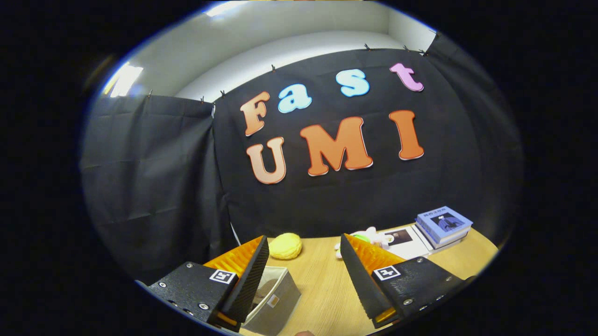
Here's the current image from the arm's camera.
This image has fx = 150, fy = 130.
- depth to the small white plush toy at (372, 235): 18 inches
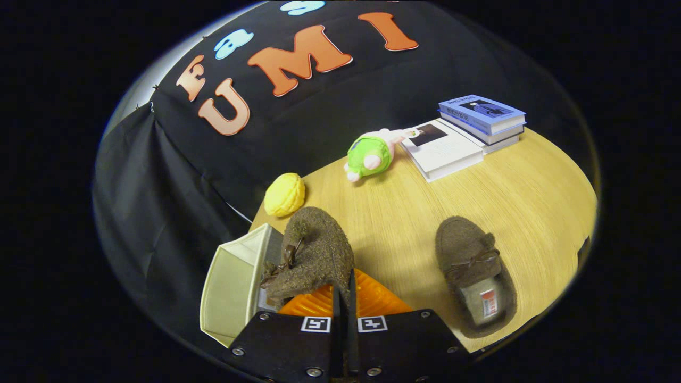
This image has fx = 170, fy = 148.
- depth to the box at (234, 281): 11 inches
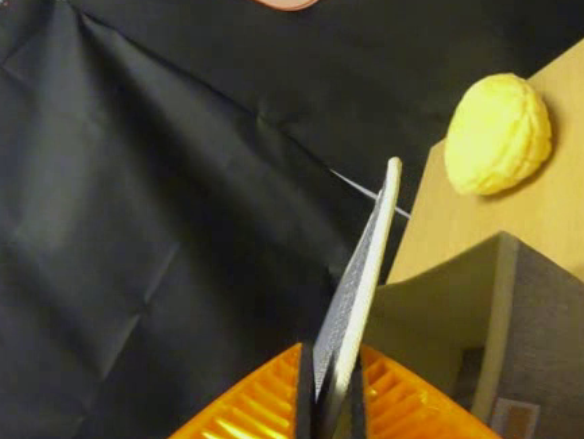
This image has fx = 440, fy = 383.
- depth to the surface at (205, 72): 41 inches
